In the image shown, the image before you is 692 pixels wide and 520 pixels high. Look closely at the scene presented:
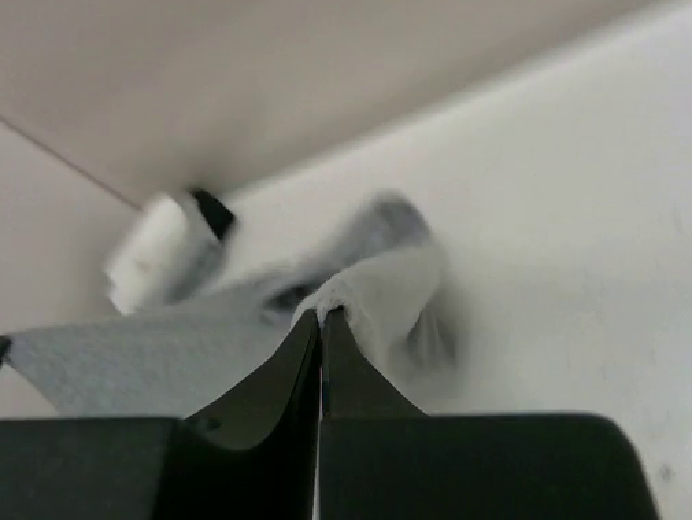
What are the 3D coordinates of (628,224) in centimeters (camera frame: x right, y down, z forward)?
(22.0, -2.8, 41.8)

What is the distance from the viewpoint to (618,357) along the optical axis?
1.250 ft

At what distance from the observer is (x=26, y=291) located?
0.818 m

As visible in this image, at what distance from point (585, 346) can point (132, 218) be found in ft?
2.799

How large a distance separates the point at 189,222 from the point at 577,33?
52.8 centimetres

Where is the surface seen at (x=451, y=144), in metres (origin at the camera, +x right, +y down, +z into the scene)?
(0.112, -0.122, 0.570)

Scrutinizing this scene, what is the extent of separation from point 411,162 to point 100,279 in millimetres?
612

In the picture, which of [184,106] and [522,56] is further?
[184,106]

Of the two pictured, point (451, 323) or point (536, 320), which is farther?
point (451, 323)

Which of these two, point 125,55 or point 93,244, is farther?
point 93,244

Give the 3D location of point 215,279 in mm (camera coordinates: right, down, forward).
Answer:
(-175, 26, 723)

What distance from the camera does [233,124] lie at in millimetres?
779

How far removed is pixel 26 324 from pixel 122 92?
378 mm

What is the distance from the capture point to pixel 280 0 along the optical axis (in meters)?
0.591

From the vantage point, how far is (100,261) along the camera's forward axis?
93.3 centimetres

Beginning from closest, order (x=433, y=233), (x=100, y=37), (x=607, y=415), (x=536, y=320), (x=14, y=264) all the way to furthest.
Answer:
(x=607, y=415), (x=536, y=320), (x=433, y=233), (x=100, y=37), (x=14, y=264)

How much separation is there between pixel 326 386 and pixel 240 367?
234mm

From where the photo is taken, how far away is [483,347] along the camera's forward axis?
1.463 ft

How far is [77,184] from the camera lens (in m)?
0.931

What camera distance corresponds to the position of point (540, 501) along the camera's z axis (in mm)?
31

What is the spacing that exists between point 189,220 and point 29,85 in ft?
0.972

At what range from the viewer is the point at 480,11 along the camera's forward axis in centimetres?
58.3

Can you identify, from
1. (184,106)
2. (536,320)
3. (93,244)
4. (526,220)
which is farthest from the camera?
(93,244)
